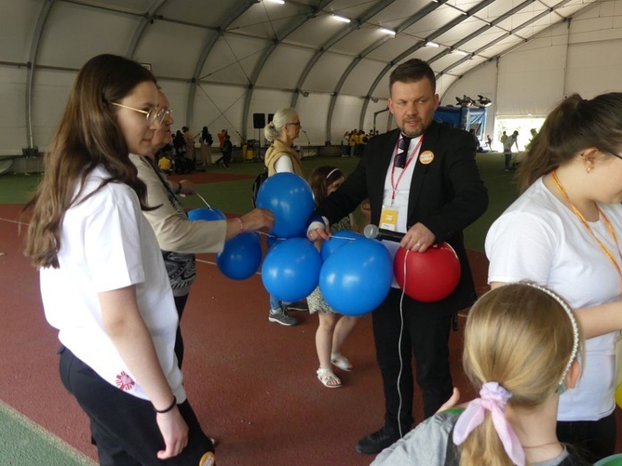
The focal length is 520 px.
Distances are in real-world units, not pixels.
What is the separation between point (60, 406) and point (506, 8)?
2397 centimetres

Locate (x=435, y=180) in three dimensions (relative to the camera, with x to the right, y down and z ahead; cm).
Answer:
(50, -21, 209)

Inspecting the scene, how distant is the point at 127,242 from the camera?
1.19m

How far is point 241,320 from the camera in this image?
410 centimetres

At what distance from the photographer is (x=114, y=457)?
4.72 feet

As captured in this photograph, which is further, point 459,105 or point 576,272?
point 459,105

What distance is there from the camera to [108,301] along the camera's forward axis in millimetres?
1179

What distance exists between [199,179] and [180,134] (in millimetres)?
2348

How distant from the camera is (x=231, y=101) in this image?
800 inches

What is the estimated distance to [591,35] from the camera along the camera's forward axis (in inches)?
981

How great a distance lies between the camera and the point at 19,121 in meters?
15.0

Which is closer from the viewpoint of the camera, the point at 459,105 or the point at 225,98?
the point at 225,98

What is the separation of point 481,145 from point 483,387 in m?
30.7

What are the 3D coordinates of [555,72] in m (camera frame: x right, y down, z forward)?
(12.47, -8.22, 26.42)

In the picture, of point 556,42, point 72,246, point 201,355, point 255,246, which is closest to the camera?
point 72,246

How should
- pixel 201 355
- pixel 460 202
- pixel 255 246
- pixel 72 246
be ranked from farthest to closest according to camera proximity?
pixel 201 355 > pixel 255 246 > pixel 460 202 > pixel 72 246

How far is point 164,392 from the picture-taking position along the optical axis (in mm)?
1260

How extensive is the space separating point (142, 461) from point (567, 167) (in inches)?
55.3

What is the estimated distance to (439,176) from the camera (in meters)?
2.08

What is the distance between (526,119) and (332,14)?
47.9 feet

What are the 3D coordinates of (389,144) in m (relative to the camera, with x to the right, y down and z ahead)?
(0.34, -0.39, 2.25)

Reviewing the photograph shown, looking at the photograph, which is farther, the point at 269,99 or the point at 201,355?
the point at 269,99

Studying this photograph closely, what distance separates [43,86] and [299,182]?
15.4m
